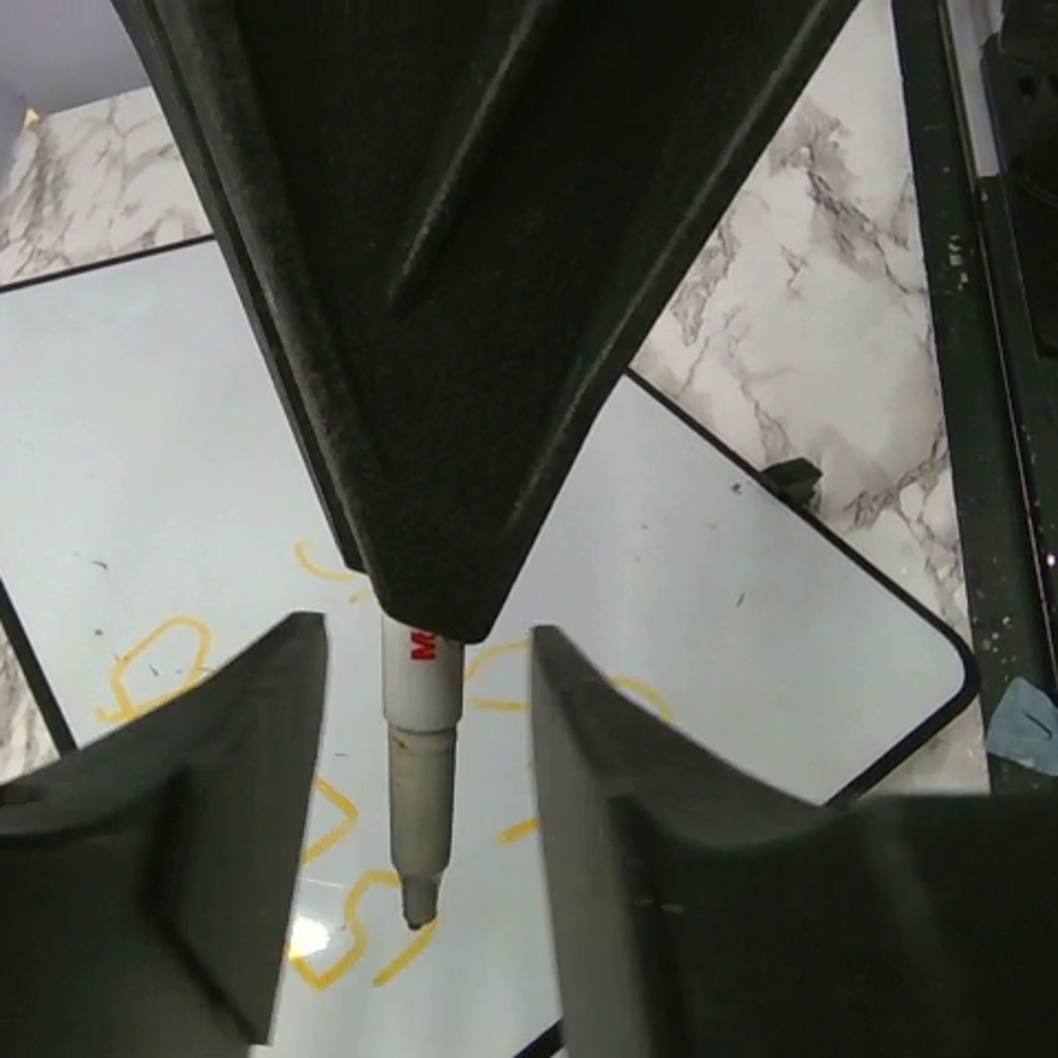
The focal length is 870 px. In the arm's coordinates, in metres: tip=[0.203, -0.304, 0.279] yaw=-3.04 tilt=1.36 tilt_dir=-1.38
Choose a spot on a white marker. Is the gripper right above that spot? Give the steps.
White marker: pixel (417, 761)
Going straight down, the gripper lands at: (665, 843)
Error right in the picture ~ 0.014 m, after correcting for the viewing angle (in raw pixels, the point is left of the landing spot)
Error up in the picture ~ -0.027 m, after correcting for the viewing angle (in raw pixels, the point is above the landing spot)
Picture right, in the arm's axes = (cos(yaw), sin(yaw)) = (cos(-3.04), sin(-3.04)) = (-0.995, -0.101)
Picture up, in the arm's axes = (-sin(yaw), cos(yaw)) = (0.101, -0.995)
Move = error right * picture right + error up * picture up = 0.014 * (-0.995, -0.101) + (-0.027) * (0.101, -0.995) = (-0.017, 0.025) m
Target = tip + move = (0.203, -0.304) + (-0.017, 0.025) = (0.186, -0.279) m
Distance to move = sqrt((-0.017)**2 + 0.025**2) = 0.030 m
Lined up (within 0.02 m)? 0.030 >= 0.02, so no
